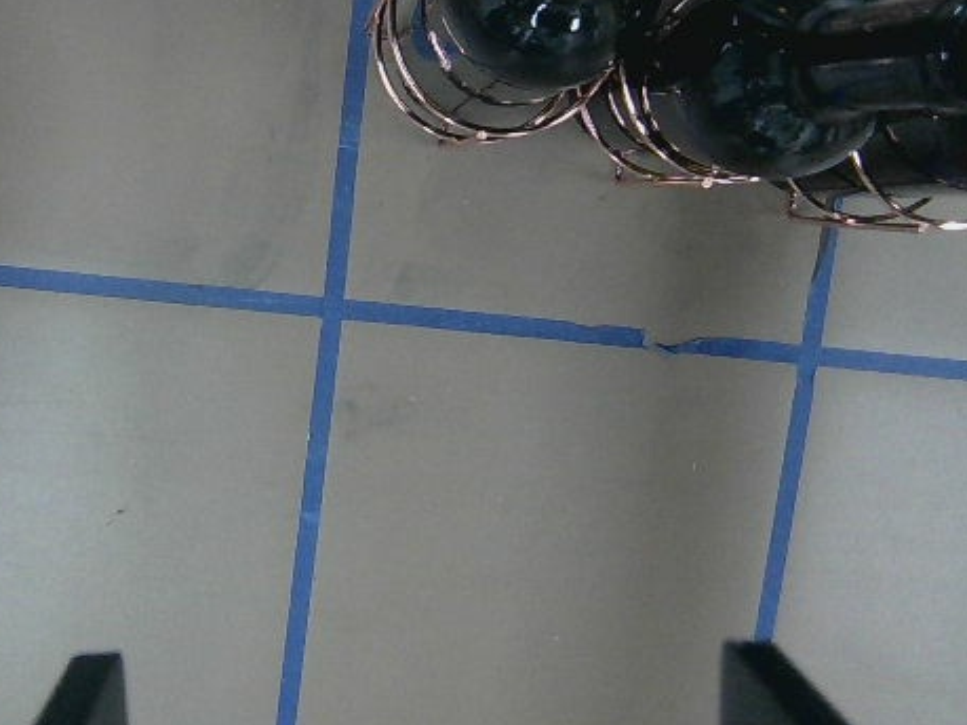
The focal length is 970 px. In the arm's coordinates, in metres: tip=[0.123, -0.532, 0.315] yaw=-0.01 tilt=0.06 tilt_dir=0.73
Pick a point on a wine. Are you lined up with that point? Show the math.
Wine: at (772, 74)
Spot straight below the gripper: (344, 394)
Gap right in the image ≈ 0.123 m
Gap up in the image ≈ 0.119 m
Image right, in the arm's axes = (cos(yaw), sin(yaw)) = (cos(-0.01), sin(-0.01)) = (1.000, -0.010)
Image up, in the arm's axes = (-sin(yaw), cos(yaw)) = (0.010, 1.000)
Move = gap right × image right + gap up × image up = 0.123 × (1.000, -0.010) + 0.119 × (0.010, 1.000) = (0.124, 0.118) m
Goal = tip + move = (0.123, -0.532) + (0.124, 0.118) = (0.247, -0.414) m
Length of the move = √(0.124² + 0.118²) = 0.171 m
Lined up (within 0.02 m)? 0.171 ≥ 0.02, so no
